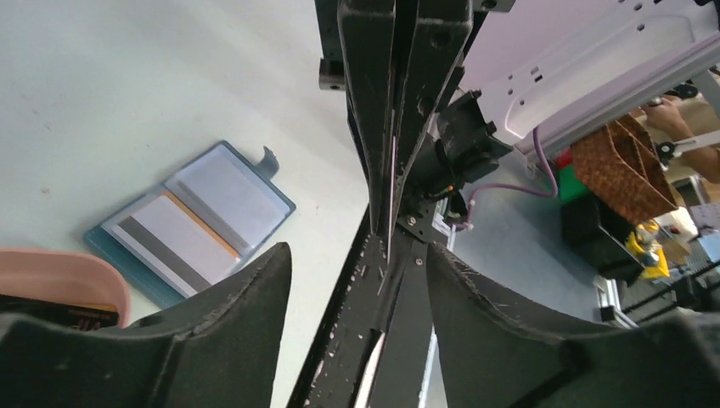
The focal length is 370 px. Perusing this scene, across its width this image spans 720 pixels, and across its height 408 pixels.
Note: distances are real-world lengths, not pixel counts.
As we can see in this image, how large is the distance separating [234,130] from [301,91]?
125 mm

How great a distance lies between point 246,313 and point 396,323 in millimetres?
335

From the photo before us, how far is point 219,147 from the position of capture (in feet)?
1.193

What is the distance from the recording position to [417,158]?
0.499 m

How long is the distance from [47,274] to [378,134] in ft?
0.803

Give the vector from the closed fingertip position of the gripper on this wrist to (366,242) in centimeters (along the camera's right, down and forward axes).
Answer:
(0.7, 2.6, 28.0)

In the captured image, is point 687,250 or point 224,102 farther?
point 687,250

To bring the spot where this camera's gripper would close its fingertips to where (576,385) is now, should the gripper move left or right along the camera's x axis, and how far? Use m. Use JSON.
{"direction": "right", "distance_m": 0.031}

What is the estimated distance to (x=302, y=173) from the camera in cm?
42.2

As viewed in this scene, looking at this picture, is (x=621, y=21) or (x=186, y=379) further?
(x=621, y=21)

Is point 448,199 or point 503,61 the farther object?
point 503,61

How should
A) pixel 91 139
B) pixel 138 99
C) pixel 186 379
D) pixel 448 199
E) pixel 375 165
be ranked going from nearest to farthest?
pixel 186 379
pixel 375 165
pixel 91 139
pixel 138 99
pixel 448 199

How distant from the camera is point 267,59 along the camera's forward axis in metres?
0.469

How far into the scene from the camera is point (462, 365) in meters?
0.093

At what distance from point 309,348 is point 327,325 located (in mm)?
30

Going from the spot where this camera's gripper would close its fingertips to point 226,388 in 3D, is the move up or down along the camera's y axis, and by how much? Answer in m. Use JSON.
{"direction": "down", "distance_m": 0.020}

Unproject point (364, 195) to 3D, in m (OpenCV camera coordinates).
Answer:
(0.003, -0.012, 0.464)

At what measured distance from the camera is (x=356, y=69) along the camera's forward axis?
15.2cm

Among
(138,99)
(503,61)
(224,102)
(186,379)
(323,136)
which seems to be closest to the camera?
(186,379)

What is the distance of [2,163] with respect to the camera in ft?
0.874

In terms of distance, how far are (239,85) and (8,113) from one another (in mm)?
206

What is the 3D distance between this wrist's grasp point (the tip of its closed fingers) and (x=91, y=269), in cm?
20.6

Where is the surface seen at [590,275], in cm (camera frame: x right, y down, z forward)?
(45.3, 13.9, 71.7)

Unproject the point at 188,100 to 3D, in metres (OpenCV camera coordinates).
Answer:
(-0.180, -0.108, 0.376)

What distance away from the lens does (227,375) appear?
0.249ft

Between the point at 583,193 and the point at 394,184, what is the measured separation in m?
0.668

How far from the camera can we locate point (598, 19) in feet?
1.117
